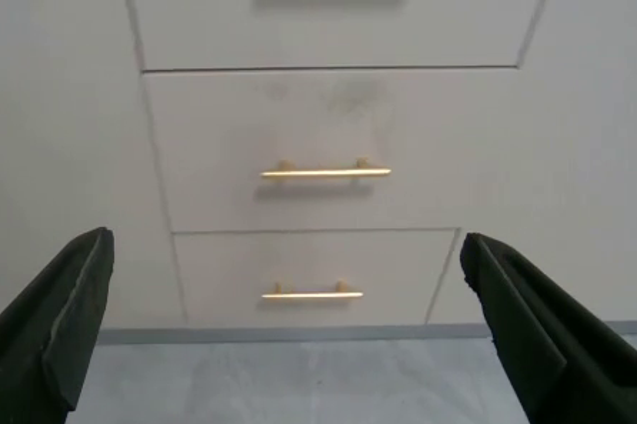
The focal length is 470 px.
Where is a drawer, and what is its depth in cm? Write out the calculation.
Pixel: (387, 263)
Edges: (182, 280), (438, 277)
Span in pixels = √((438 - 182)² + (280 - 277)²) = 256 px
True span ≈ 39.0 cm
Depth = focal length × true span / span in pixels = 470 × 39.0 / 256 = 71.6 cm
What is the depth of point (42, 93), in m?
0.498
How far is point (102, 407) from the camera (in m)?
0.724
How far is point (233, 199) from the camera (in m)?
0.602
